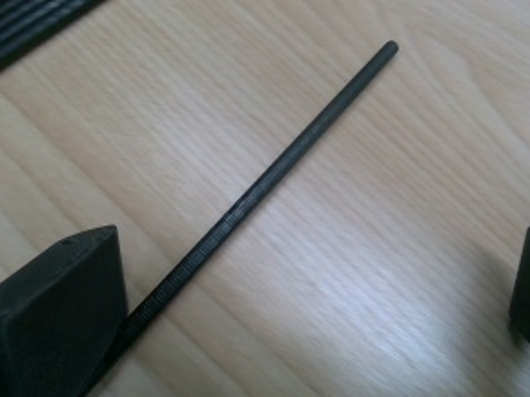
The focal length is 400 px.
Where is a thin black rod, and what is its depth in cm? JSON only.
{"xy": [195, 259], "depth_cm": 9.8}
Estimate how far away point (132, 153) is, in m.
0.111
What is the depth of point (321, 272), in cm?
9.8
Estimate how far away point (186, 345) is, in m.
0.092
